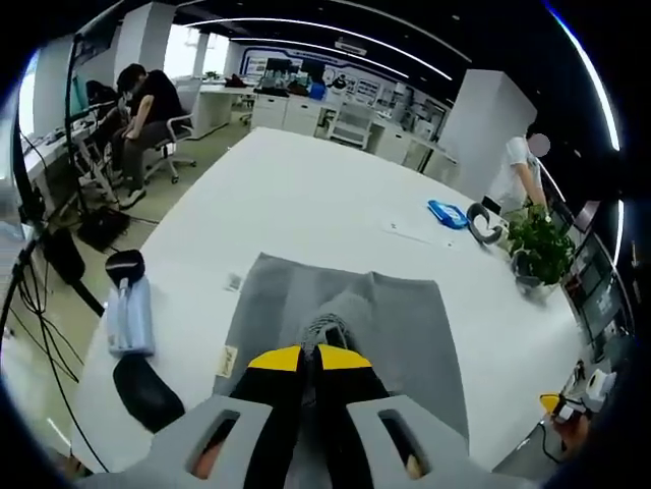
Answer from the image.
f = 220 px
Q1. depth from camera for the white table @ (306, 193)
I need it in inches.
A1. 20.2 inches

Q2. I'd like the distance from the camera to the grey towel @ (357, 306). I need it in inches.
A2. 12.2 inches

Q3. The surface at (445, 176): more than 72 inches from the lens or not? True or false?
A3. True

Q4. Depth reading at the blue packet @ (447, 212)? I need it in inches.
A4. 25.1 inches

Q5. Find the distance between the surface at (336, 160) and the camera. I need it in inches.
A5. 29.3 inches

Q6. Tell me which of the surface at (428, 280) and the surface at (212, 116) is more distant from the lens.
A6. The surface at (212, 116)

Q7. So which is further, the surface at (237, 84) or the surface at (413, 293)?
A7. The surface at (237, 84)

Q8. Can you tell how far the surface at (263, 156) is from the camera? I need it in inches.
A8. 24.4 inches

